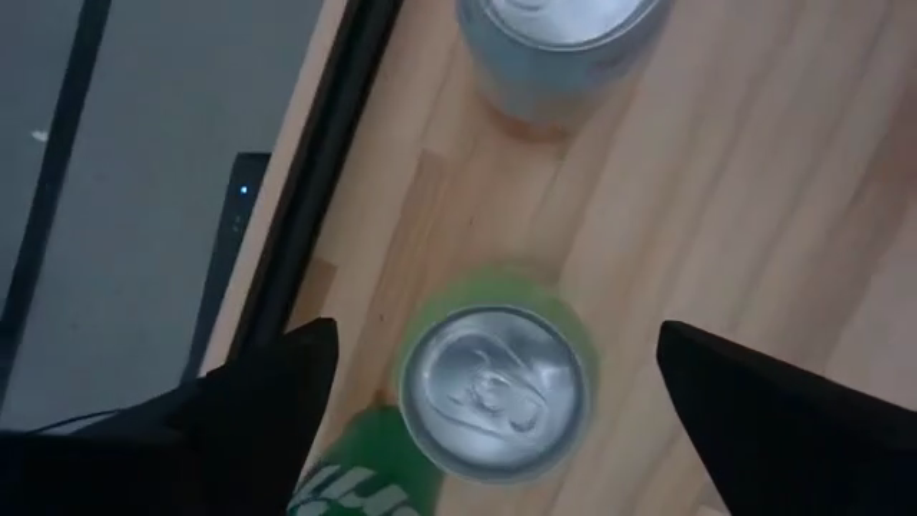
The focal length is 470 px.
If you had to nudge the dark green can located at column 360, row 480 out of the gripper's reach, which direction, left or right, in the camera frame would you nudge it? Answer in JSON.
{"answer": "left"}
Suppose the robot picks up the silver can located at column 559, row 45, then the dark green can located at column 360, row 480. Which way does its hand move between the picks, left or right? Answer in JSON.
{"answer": "left"}
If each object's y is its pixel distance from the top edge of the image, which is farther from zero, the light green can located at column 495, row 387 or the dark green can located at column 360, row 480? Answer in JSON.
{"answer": "the dark green can"}
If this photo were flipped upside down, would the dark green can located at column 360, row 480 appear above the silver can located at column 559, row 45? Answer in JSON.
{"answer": "yes"}
